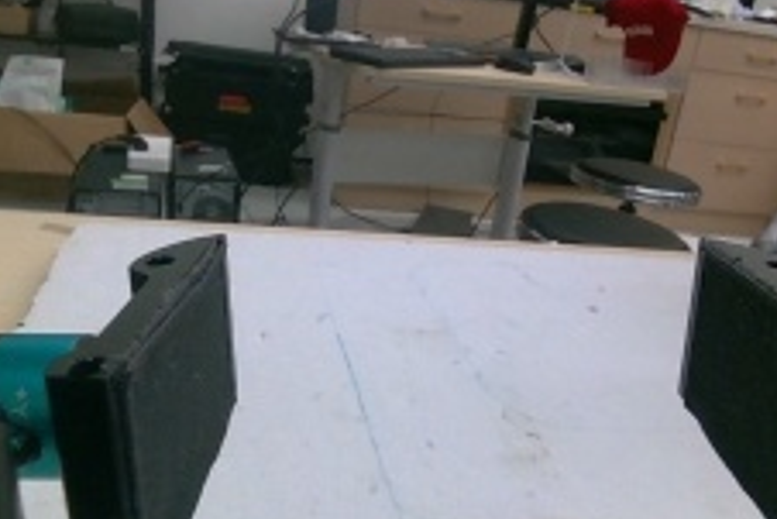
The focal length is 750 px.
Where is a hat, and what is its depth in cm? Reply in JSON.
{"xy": [644, 8], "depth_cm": 172.4}
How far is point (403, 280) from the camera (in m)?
0.41
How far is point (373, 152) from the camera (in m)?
2.00
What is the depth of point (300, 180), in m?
2.77
